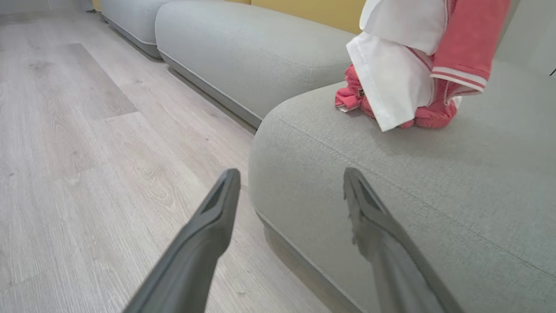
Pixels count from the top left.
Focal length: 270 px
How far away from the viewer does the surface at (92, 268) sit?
585 millimetres
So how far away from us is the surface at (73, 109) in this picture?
1122 millimetres
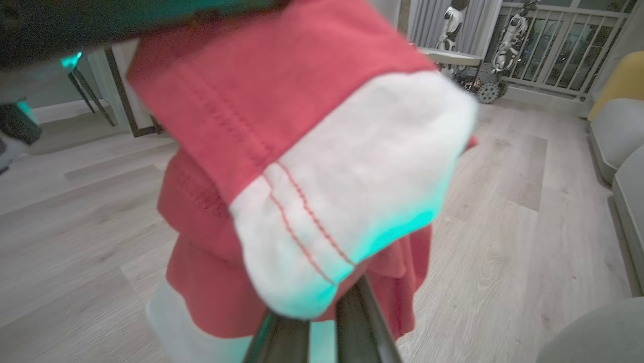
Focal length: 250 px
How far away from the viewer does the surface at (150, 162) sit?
1218 millimetres
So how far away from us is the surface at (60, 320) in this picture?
563 millimetres
